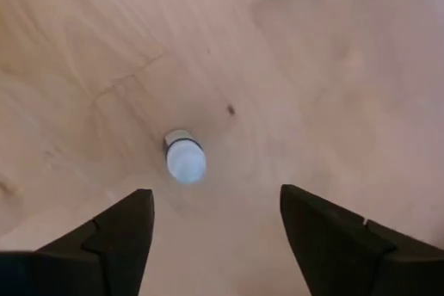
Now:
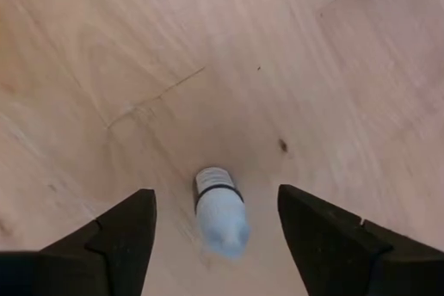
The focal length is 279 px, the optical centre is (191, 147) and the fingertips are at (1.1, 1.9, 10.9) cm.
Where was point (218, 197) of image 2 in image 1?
[181, 147]
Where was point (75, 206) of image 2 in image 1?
[68, 169]
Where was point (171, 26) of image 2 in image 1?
[139, 19]
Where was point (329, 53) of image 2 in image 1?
[262, 40]
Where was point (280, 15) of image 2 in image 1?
[223, 12]
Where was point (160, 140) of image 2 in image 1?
[135, 110]
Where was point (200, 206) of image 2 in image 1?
[168, 157]
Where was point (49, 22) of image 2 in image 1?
[39, 14]
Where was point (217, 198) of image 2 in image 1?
[181, 147]
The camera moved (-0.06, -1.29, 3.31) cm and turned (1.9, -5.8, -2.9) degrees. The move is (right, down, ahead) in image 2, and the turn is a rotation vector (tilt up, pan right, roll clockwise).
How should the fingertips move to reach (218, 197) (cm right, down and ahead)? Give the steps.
Match in image 1: (181, 147)
Lens distortion: small
Corrected for the turn = (181, 147) rotated by (-1.9, 5.8, 2.9) degrees = (209, 156)
Shift in y = 156 - 197 = -41 px
Pixels from centre = 156 - 147 = 9 px
Depth = (focal length * move down - pixels from centre * move ahead) / shift = (279 * (-1.29) - 9 * 3.31) / (-41) = (-359.91 - 29.79) / (-41) = -389.7 / (-41) = 9.5 cm
Right of the camera = (x - centre x) * depth / focal length = (218 - 191) * 9.5 / 279 = 0.9 cm
Down from the camera = (y - centre y) * depth / focal length = (197 - 147) * 9.5 / 279 = 1.7 cm
Offset = (right, down, depth) - fingertips = (0.9, 1.7, 9.5) - (1.1, 1.9, 10.9) = (-0.2, -0.2, -1.4) cm
Between the fingers? yes
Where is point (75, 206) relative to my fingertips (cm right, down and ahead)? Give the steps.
Match in image 1: (68, 169)
Lens distortion: small
Corrected for the turn = (68, 169) rotated by (-1.9, 5.8, 2.9) degrees = (99, 172)
Shift in y = 172 - 206 = -34 px
Pixels from centre = 172 - 147 = 25 px
Depth = (focal length * move down - pixels from centre * move ahead) / shift = (279 * (-1.29) - 25 * 3.31) / (-34) = (-359.91 - 82.75) / (-34) = -442.66 / (-34) = 13.0 cm
Right of the camera = (x - centre x) * depth / focal length = (75 - 191) * 13.0 / 279 = -5.4 cm
Down from the camera = (y - centre y) * depth / focal length = (206 - 147) * 13.0 / 279 = 2.7 cm
Offset = (right, down, depth) - fingertips = (-5.4, 2.7, 13.0) - (1.1, 1.9, 10.9) = (-6.5, 0.8, 2.1) cm
Between the fingers? no
